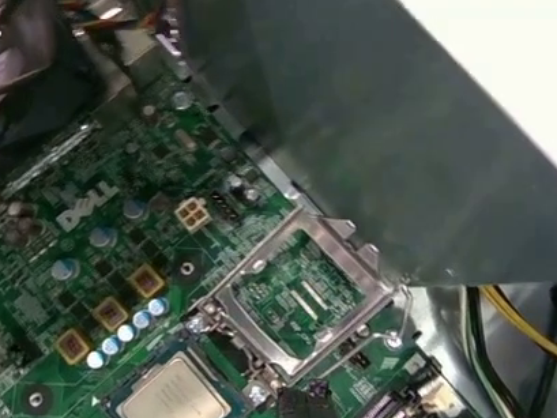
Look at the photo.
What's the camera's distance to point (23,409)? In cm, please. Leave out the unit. 20.3
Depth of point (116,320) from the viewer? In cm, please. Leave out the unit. 20.5
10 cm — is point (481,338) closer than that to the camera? no
